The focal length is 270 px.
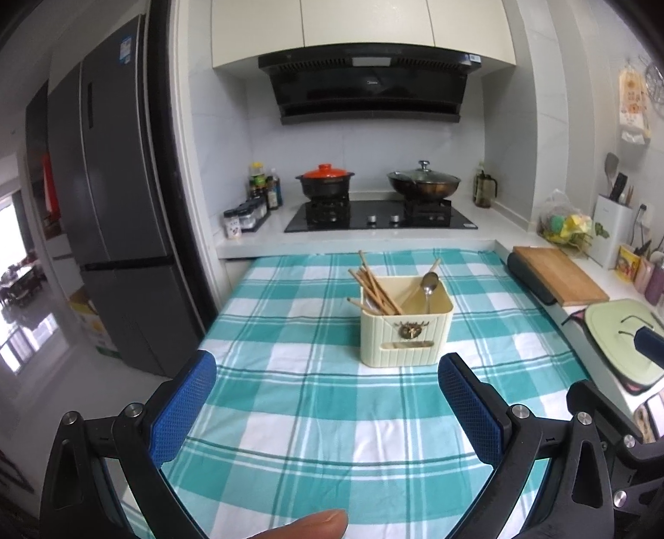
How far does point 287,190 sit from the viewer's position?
4.533 feet

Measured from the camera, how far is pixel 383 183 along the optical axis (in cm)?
133.0

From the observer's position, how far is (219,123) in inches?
35.56

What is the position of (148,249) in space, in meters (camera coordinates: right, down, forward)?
(-0.734, -0.087, 0.880)

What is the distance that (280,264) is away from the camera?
0.866 metres

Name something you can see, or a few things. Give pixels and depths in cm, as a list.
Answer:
- metal spoon [429, 286]: 49.2 cm
- red-lidded pot [326, 183]: 101.9 cm
- cream utensil holder [406, 333]: 41.9 cm
- wok [423, 183]: 92.8 cm
- dark fridge [113, 209]: 80.8 cm
- teal checked tablecloth [311, 406]: 39.7 cm

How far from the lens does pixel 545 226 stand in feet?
2.618

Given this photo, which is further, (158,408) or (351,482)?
(351,482)

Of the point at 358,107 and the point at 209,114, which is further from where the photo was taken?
the point at 358,107

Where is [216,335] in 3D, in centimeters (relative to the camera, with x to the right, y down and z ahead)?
(-27.0, 15.3, 56.7)

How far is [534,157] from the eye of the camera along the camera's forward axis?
748 millimetres

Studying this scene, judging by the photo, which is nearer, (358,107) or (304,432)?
(304,432)

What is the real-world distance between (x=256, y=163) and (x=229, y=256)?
56.1 centimetres

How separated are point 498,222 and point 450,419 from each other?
0.929 m

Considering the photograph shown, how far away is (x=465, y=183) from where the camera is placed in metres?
1.274

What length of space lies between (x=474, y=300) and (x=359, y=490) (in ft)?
1.739

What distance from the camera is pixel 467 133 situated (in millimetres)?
1143

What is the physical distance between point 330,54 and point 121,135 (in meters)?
0.835
